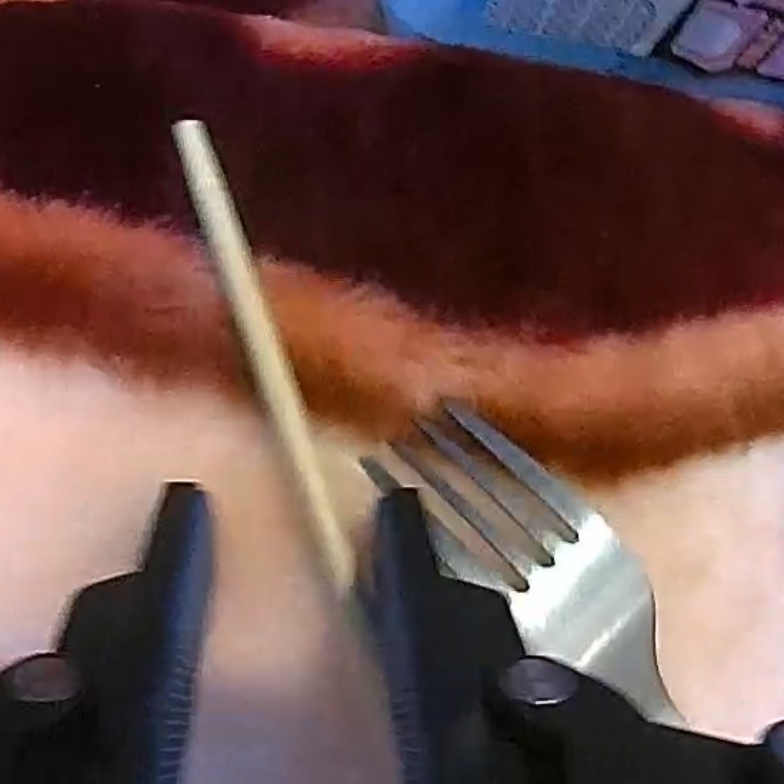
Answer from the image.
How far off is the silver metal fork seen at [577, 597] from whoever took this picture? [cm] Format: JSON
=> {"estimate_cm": 12.6}
